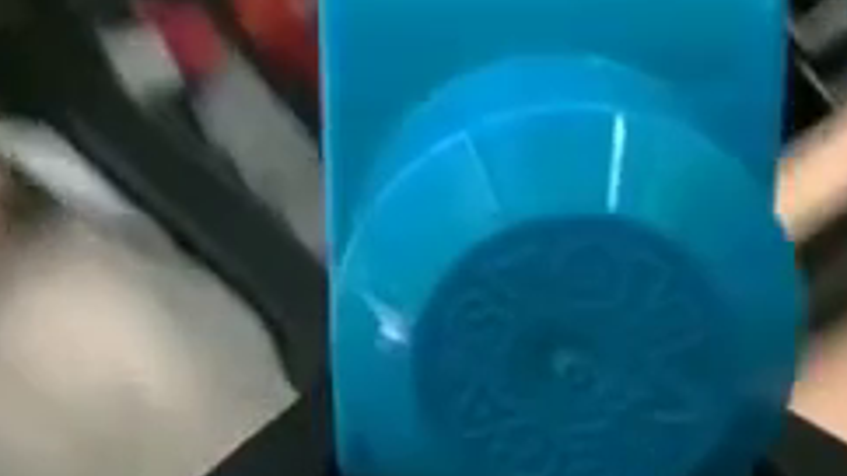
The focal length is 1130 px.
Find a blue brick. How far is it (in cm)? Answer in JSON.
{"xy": [551, 173], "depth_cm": 7.0}
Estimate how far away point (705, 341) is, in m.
0.071
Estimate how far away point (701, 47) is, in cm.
8.0
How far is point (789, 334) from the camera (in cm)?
7.5
